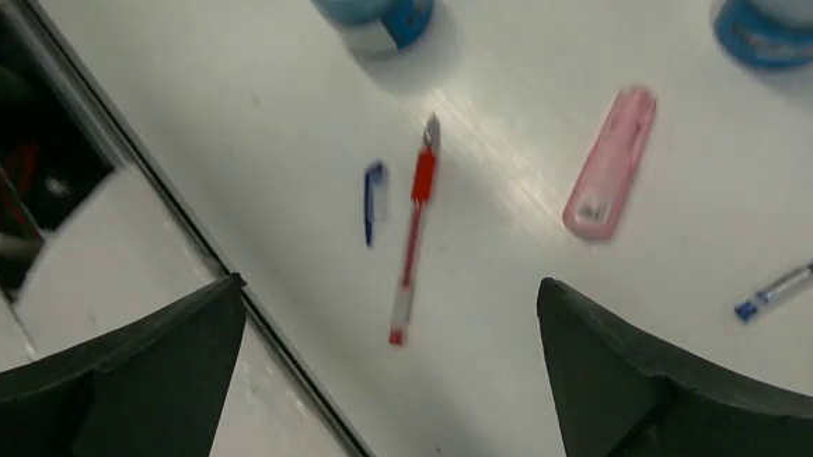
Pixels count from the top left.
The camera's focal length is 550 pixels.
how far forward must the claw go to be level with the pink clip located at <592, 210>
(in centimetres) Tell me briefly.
The pink clip: 10.8 centimetres.
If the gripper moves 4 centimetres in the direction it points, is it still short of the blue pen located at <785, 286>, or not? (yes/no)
Yes
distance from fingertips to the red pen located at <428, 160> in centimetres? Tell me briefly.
18.5 centimetres from the fingertips.
